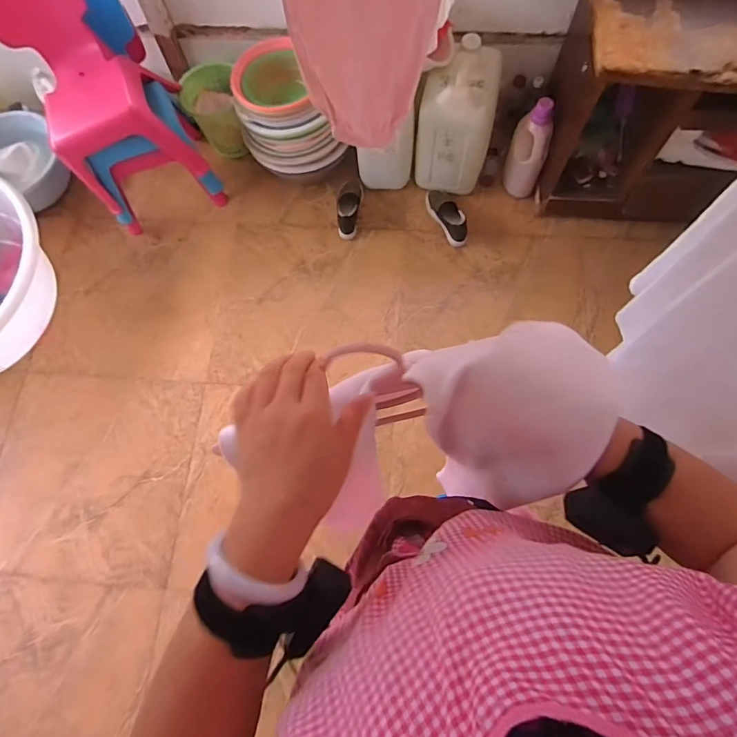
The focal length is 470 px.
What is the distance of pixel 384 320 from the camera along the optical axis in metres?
1.54

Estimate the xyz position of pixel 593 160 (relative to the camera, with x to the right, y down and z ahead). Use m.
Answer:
(0.735, -0.681, 1.532)

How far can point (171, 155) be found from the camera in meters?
1.45

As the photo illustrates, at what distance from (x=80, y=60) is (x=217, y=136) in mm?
463

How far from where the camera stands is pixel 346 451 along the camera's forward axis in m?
0.35

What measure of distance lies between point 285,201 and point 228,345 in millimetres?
588

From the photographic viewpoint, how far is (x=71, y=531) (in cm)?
134.3

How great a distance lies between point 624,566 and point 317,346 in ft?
4.23

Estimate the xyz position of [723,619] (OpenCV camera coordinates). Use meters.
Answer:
(0.191, 0.135, 0.252)

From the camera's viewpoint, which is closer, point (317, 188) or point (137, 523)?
point (137, 523)

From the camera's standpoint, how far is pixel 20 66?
1795 millimetres

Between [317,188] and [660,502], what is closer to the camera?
[660,502]

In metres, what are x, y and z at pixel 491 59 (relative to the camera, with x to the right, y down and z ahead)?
(0.372, -0.934, 1.414)

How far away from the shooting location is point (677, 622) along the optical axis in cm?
22.7

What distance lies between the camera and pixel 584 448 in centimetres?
37.5

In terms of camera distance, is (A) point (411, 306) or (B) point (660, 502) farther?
(A) point (411, 306)

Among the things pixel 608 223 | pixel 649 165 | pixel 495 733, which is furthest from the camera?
pixel 608 223

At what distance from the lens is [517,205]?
1.68 metres

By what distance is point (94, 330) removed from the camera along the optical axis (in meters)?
1.58

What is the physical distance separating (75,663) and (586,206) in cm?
202.6

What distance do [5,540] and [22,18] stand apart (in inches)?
55.79

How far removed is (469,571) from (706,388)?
490 millimetres

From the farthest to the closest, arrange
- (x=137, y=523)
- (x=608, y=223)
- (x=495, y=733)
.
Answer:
(x=608, y=223), (x=137, y=523), (x=495, y=733)
